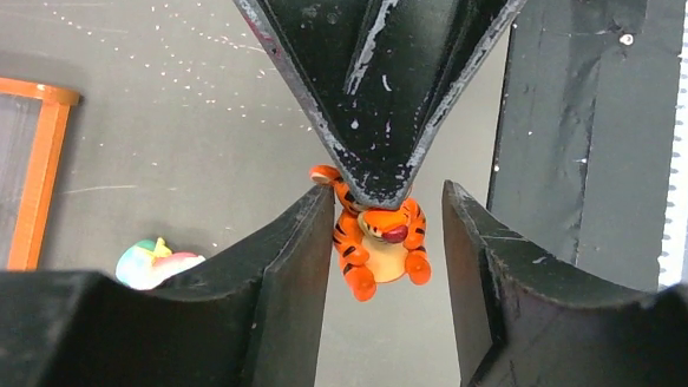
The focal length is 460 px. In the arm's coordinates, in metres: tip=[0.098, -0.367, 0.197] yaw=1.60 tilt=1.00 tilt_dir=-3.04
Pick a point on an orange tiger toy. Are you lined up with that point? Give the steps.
Orange tiger toy: pixel (375, 255)
Where the gripper would land if it went straight down: (386, 194)
Offset right in the image ~ -0.002 m
Offset up in the image ~ -0.019 m
Image right, in the arm's axes = (cos(yaw), sin(yaw)) = (cos(1.60), sin(1.60)) = (-0.029, 1.000)
Image up, in the arm's axes = (-sin(yaw), cos(yaw)) = (-1.000, -0.029)
Move = offset right * image right + offset up * image up = -0.002 * (-0.029, 1.000) + (-0.019) * (-1.000, -0.029) = (0.019, -0.001) m
New position = tip + move = (0.098, -0.367) + (0.019, -0.001) = (0.117, -0.368) m
Distance to move = sqrt(0.019**2 + (-0.001)**2) = 0.019 m
Lined up (within 0.02 m)? 0.019 < 0.02, so yes
